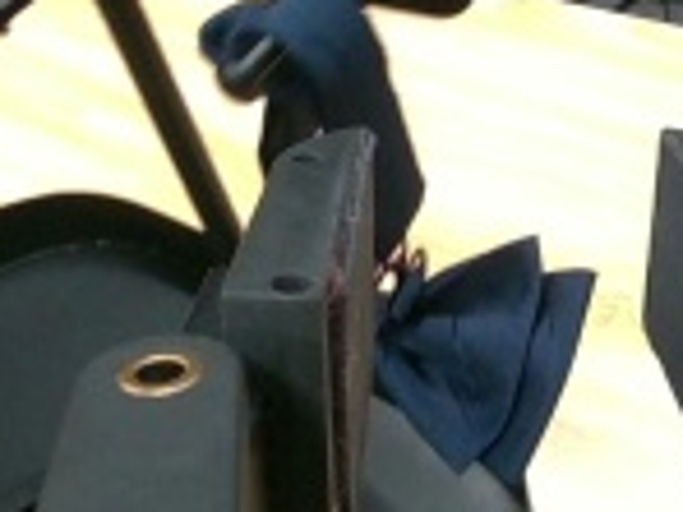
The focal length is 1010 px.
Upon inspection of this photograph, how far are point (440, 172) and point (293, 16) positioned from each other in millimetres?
248

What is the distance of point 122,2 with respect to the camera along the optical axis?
26.7 cm

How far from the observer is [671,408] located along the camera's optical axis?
309mm

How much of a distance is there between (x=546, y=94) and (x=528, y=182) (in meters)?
0.06

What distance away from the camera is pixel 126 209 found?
1.341ft

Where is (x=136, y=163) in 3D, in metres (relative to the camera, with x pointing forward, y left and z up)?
(0.486, 0.096, 0.045)

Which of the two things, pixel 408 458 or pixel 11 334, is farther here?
pixel 11 334

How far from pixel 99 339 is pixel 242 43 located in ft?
0.79

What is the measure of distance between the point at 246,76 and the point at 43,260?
0.29 metres

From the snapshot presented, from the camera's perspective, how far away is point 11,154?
0.52 m

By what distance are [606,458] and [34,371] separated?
21.8 centimetres

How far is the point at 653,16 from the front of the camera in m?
1.53

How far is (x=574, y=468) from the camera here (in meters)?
0.30

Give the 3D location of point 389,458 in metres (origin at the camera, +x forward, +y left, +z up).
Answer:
(0.322, -0.016, -0.063)

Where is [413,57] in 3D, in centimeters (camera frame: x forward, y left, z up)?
(48.5, -3.6, 9.7)

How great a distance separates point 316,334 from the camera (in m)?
0.07

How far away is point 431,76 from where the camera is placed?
18.54 inches

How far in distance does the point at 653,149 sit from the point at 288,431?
34.9 centimetres

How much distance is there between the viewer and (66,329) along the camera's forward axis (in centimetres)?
40.7
